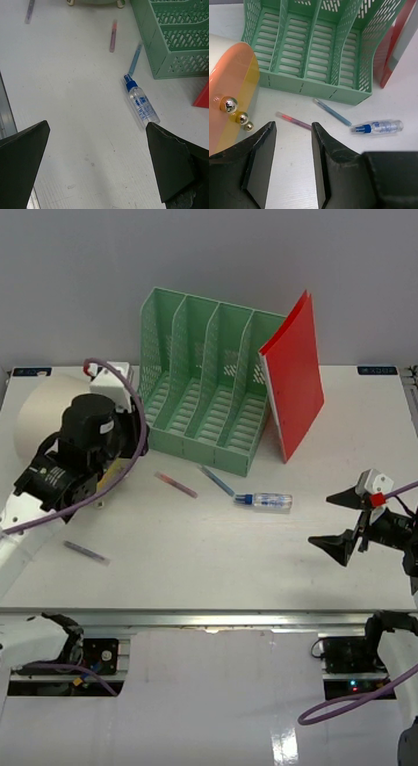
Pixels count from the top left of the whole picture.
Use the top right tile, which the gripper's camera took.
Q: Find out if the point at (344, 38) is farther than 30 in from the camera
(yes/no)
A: No.
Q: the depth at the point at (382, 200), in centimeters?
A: 3.0 cm.
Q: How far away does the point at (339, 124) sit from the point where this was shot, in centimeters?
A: 46.2 cm.
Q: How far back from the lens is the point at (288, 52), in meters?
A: 0.494 m.
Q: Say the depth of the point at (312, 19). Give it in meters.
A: 0.535 m.
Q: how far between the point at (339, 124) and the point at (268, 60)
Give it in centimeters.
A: 26.2 cm.
